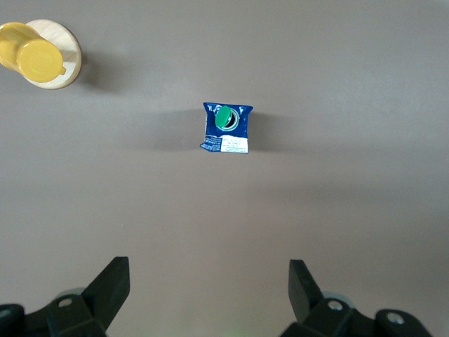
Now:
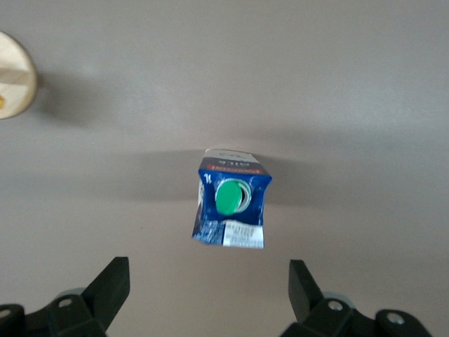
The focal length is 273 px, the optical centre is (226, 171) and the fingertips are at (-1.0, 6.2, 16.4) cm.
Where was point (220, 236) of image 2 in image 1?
[219, 145]
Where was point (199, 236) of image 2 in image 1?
[204, 145]
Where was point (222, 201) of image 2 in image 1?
[220, 122]
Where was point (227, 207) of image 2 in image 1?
[223, 125]
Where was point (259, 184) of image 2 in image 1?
[244, 110]
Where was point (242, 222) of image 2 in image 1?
[233, 136]
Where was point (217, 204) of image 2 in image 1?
[216, 124]
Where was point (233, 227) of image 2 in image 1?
[227, 140]
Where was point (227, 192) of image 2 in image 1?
[223, 115]
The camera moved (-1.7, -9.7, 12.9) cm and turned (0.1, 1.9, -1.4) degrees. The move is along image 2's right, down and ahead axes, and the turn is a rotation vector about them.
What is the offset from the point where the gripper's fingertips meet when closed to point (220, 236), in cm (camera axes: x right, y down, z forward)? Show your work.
Same point in image 1: (219, 145)
Lens distortion: small
Without the rotation = (219, 145) rotated by (-0.1, -1.9, 1.4) degrees = (211, 145)
Parallax in y = 145 - 236 = -91 px
Pixels from centre = 145 - 171 = -26 px
Depth = (focal length · move down - pixels from centre · move ahead) / parallax = (273 · (-9.7) - (-26) · 12.9) / (-91) = (-2648.1 - (-335.4)) / (-91) = -2312.7 / (-91) = 25.4 cm
Right of the camera = (x - centre x) · depth / focal length = (220 - 226) · 25.4 / 273 = -0.6 cm
Down from the camera = (y - centre y) · depth / focal length = (236 - 171) · 25.4 / 273 = 6.0 cm
Offset = (right, down, depth) - fingertips = (-0.6, 6.0, 25.4) - (-1.0, 6.2, 16.4) = (0.4, -0.2, 9.0) cm
Would closing now pinch that exact spot? no
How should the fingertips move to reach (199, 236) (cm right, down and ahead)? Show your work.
Same point in image 1: (204, 145)
Lens distortion: small
Without the rotation = (204, 145) rotated by (-0.1, -1.9, 1.4) degrees = (196, 145)
Parallax in y = 145 - 236 = -91 px
Pixels from centre = 145 - 171 = -26 px
Depth = (focal length · move down - pixels from centre · move ahead) / parallax = (273 · (-9.7) - (-26) · 12.9) / (-91) = (-2648.1 - (-335.4)) / (-91) = -2312.7 / (-91) = 25.4 cm
Right of the camera = (x - centre x) · depth / focal length = (199 - 226) · 25.4 / 273 = -2.5 cm
Down from the camera = (y - centre y) · depth / focal length = (236 - 171) · 25.4 / 273 = 6.0 cm
Offset = (right, down, depth) - fingertips = (-2.5, 6.0, 25.4) - (-1.0, 6.2, 16.4) = (-1.5, -0.2, 9.0) cm
Would closing now pinch that exact spot? no
